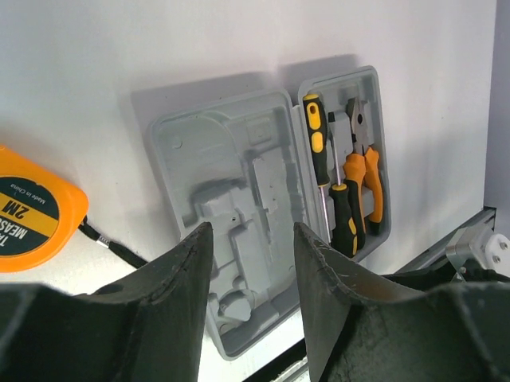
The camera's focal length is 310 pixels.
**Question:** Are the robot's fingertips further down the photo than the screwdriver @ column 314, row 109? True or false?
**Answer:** true

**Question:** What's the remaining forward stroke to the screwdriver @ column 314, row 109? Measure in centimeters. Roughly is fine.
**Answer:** 14 cm

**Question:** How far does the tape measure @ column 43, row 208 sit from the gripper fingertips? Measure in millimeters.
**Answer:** 113 mm

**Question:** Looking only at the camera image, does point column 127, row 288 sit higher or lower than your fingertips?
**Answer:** lower

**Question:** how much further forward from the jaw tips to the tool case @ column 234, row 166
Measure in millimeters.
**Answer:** 94 mm

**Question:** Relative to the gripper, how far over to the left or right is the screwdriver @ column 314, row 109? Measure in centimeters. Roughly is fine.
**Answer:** right 5 cm

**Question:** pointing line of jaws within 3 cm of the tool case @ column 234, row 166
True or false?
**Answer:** false

